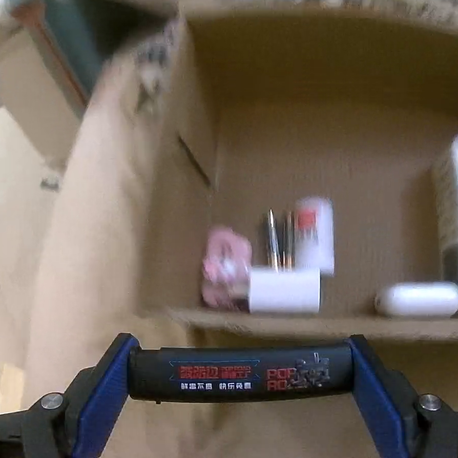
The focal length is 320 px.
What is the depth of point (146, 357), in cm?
10.1
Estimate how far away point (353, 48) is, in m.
0.181
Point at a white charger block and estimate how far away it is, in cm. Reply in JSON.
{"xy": [288, 290], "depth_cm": 16.8}
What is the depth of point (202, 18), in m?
0.160
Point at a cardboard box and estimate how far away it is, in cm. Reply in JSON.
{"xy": [285, 105], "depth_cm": 23.2}
